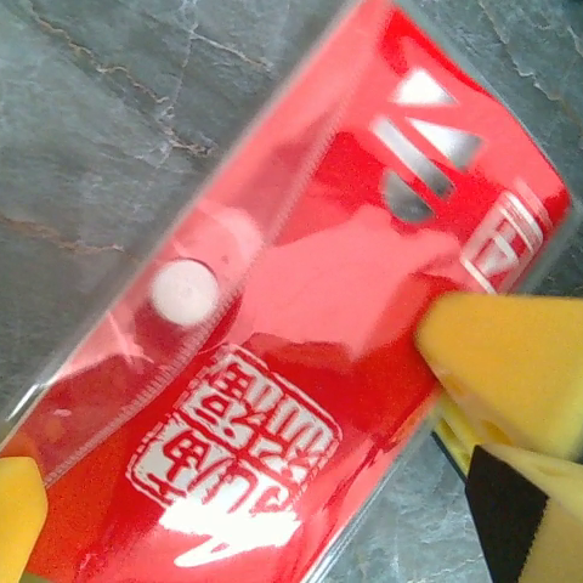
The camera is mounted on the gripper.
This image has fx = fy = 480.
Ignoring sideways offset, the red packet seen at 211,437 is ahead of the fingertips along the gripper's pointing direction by 0.009 m.
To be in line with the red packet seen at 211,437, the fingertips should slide 0.008 m to the left.
